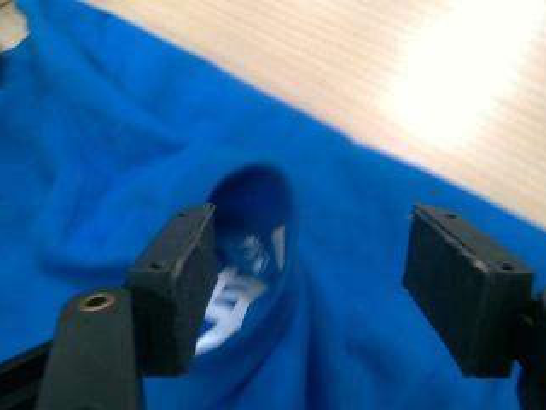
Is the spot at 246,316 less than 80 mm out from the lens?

no

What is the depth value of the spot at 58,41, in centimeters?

23.3 cm

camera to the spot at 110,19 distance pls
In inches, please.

9.8 in

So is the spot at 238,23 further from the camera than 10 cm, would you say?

yes

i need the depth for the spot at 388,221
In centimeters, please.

17.2 cm

